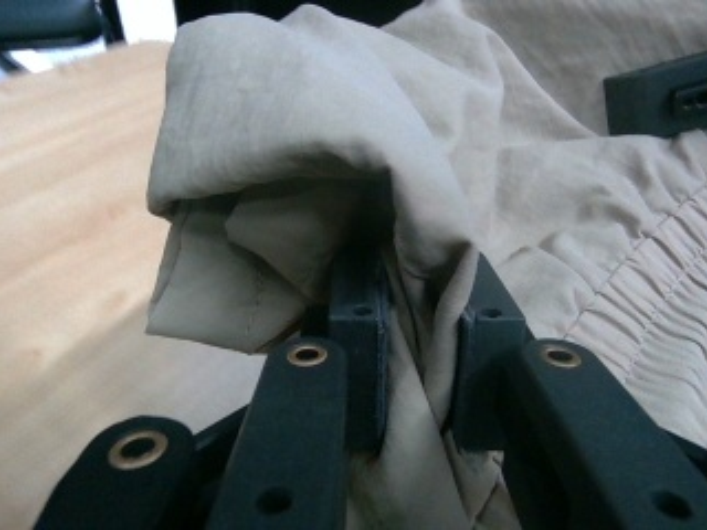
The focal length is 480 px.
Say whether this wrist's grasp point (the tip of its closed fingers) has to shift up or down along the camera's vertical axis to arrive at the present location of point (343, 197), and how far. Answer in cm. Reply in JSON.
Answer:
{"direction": "up", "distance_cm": 2.1}

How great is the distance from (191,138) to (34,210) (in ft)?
0.885

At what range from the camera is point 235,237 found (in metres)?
0.096

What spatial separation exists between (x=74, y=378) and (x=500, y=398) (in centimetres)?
22.8

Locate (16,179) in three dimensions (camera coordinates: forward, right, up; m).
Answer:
(0.319, -0.223, 0.056)

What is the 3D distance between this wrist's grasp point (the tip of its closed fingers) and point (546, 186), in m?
0.079

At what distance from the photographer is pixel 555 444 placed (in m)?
0.058

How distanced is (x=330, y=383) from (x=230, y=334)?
46 millimetres

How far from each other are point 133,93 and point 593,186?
1.245 ft

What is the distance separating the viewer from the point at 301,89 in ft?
0.286

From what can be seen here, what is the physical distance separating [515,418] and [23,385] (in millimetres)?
243

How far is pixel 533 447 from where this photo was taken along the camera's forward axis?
0.219 feet

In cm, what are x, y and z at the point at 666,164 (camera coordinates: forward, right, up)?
(17.0, 11.2, 3.6)

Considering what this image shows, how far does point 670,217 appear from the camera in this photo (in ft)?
0.527

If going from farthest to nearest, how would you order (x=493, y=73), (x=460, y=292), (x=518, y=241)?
(x=493, y=73), (x=518, y=241), (x=460, y=292)

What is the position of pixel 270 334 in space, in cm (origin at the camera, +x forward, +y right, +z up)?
(10.5, -1.8, -1.5)

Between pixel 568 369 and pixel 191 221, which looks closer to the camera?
pixel 568 369

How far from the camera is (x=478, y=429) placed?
80 millimetres

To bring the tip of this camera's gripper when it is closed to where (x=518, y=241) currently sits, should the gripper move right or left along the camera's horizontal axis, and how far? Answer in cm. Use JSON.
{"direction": "right", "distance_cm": 3.7}

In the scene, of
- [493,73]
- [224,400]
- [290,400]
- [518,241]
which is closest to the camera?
[290,400]

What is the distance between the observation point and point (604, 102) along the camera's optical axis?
182mm

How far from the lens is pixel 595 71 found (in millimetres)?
184

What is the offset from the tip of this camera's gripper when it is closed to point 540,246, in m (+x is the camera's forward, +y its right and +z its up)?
(0.030, 0.045, 0.013)

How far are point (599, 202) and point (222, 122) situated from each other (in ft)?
0.426

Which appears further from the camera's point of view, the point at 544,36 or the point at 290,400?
the point at 544,36

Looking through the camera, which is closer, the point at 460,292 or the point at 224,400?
the point at 460,292

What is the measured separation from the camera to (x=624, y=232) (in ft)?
0.509
